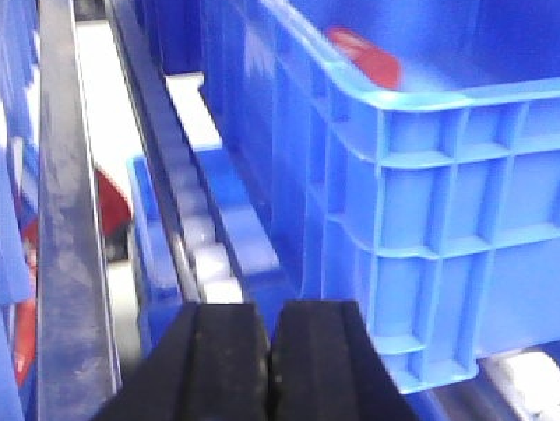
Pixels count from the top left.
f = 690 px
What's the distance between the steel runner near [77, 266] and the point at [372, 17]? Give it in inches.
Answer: About 17.1 in
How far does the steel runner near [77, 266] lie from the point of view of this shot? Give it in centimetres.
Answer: About 39.5 cm
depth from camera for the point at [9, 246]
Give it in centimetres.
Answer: About 30.5 cm
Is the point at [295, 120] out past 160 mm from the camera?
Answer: Yes
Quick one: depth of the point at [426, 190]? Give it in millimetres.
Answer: About 308 mm
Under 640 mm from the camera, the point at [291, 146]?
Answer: Yes
